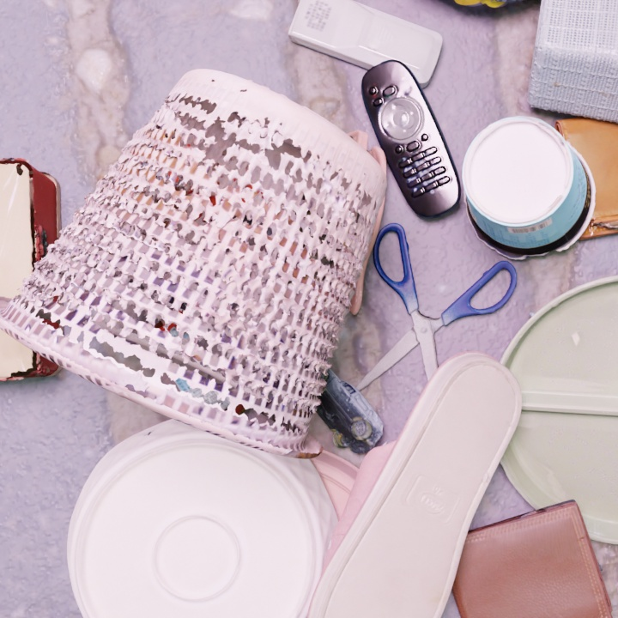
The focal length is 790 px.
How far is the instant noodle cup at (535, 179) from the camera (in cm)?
60.9
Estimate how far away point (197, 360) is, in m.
0.622
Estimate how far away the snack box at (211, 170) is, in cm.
62.5
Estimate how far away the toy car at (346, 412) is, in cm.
63.8
